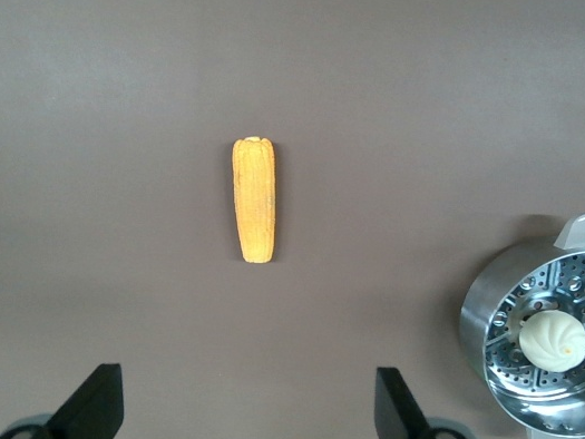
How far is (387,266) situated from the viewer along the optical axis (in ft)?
1.892

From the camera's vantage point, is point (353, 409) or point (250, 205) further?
point (353, 409)

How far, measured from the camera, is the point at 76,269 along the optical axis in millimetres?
577

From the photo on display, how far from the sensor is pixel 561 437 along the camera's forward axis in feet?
1.756

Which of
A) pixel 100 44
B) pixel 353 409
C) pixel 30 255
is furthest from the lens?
pixel 353 409

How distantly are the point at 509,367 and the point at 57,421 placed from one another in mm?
621

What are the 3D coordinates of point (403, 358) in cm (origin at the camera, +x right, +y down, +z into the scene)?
(15.5, 19.4, 60.4)

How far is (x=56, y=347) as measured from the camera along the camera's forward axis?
0.600 m

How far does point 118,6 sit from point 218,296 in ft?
1.266

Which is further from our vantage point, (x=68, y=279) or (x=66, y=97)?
(x=68, y=279)

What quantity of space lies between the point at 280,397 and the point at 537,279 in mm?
385

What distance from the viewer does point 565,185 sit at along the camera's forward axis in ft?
1.820

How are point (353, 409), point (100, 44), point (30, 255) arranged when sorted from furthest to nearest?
point (353, 409) → point (30, 255) → point (100, 44)

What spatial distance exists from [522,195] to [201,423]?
0.545m

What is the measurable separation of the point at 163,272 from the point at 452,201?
15.48 inches

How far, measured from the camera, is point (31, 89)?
0.529 m

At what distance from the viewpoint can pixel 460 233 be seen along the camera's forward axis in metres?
0.567

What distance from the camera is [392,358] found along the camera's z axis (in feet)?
1.981

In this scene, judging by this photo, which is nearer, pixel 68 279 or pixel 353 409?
pixel 68 279

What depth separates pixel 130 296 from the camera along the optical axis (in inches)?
23.04

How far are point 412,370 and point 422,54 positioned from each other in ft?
1.380

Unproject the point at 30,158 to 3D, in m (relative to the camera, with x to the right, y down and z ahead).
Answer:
(-0.340, -0.079, 0.547)

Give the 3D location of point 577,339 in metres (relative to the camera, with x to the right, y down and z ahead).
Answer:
(0.356, 0.150, 0.543)
